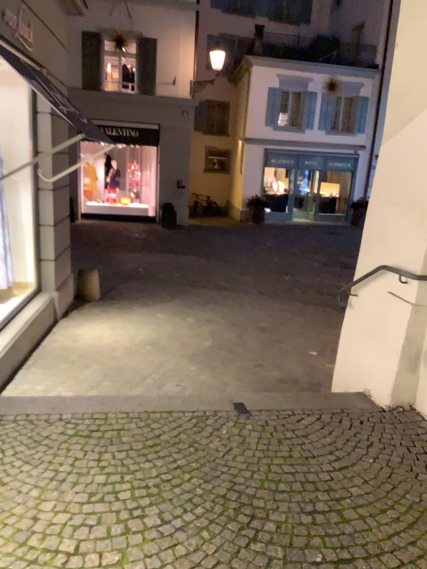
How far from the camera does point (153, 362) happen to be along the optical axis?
181 inches

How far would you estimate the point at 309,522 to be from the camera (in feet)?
6.32

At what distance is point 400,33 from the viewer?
3268 mm

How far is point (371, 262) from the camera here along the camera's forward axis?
3.37 meters

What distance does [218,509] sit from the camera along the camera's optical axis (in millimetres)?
1967

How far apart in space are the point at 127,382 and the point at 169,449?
5.80 ft

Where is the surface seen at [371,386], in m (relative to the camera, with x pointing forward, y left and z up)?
(3.22, -1.08, -0.74)

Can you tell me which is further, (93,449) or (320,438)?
(320,438)

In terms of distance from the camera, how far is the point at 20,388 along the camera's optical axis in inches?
149

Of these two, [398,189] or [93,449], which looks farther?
[398,189]

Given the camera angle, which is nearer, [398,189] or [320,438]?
[320,438]

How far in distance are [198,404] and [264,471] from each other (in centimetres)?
80

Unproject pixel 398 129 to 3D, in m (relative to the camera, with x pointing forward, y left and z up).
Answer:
(3.27, -1.27, 1.03)

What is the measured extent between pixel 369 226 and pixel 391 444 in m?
1.52

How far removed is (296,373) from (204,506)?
2.67 m

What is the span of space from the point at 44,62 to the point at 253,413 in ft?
12.8

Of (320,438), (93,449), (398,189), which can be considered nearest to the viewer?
(93,449)

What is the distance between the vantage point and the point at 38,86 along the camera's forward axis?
322 cm

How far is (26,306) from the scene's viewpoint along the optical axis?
4.83 m

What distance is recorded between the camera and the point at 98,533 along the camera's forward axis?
5.93ft

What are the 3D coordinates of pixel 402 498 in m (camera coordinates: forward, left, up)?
(2.12, -0.85, -0.98)

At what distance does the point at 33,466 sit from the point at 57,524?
17.3 inches

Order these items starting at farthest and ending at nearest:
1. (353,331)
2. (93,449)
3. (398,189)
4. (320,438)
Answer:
(353,331) > (398,189) > (320,438) > (93,449)
